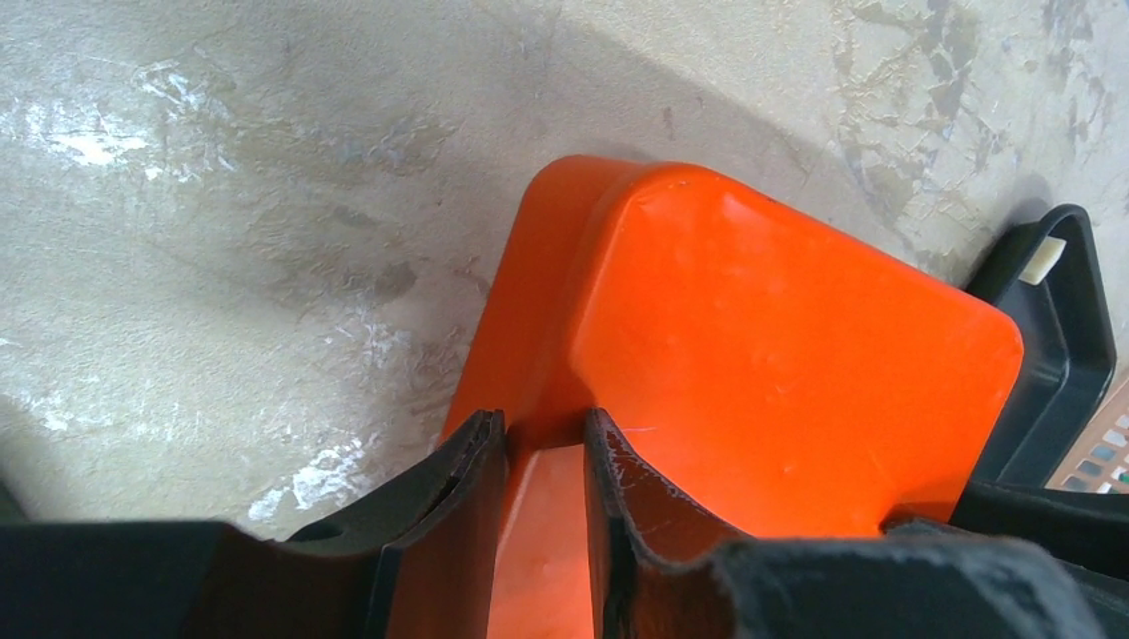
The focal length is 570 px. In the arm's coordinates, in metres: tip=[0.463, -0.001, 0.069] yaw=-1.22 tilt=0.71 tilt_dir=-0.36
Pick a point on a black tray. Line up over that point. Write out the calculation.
Black tray: pixel (1056, 309)
Going straight down, the gripper lands at: (543, 421)
Error right in the picture ≈ 0.436 m
Error up in the picture ≈ -0.042 m, ignoring height (the point only appears above the landing spot because of the viewpoint)
Picture right, in the arm's axes = (cos(yaw), sin(yaw)) = (cos(-1.22), sin(-1.22)) = (0.344, -0.939)
Picture up, in the arm's axes = (-sin(yaw), cos(yaw)) = (0.939, 0.344)
Move = error right * picture right + error up * picture up = 0.436 * (0.344, -0.939) + (-0.042) * (0.939, 0.344) = (0.111, -0.424) m
Target = tip + move = (0.463, -0.001) + (0.111, -0.424) = (0.574, -0.425) m
Length of the move = sqrt(0.111^2 + (-0.424)^2) = 0.438 m
Lined up before the move (within 0.02 m)? 0.438 >= 0.02, so no
